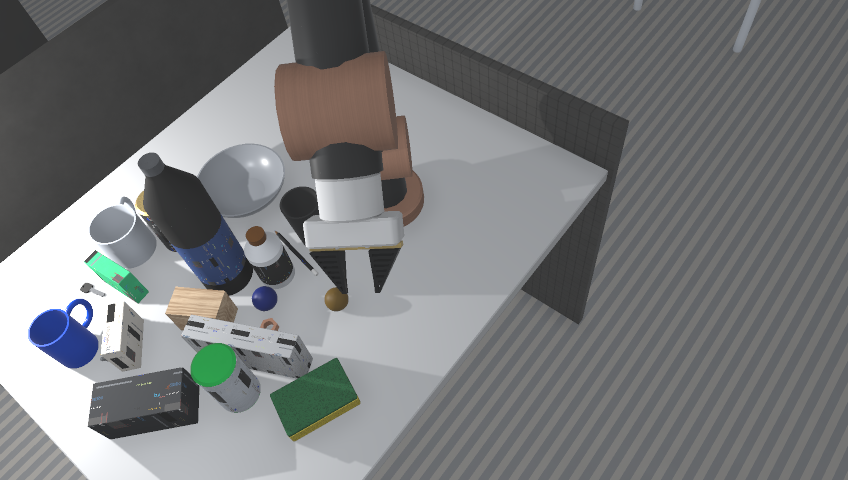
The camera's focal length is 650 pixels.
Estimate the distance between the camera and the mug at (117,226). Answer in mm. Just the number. 1194
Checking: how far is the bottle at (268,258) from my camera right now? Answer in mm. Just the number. 1049
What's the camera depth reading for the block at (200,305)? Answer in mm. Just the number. 1046
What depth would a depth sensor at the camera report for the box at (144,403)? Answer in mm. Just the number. 961
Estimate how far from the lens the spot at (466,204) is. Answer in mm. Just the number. 1180
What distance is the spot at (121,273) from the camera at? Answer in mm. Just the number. 1086
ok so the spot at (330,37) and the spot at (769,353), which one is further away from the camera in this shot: spot at (769,353)
